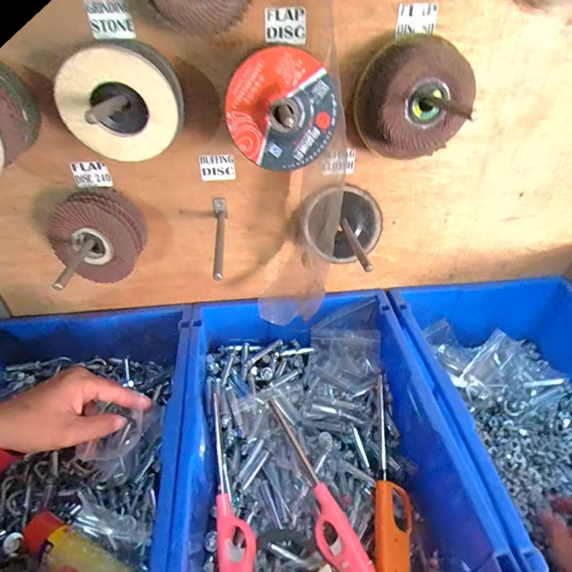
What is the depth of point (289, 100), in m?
0.329
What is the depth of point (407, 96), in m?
0.362
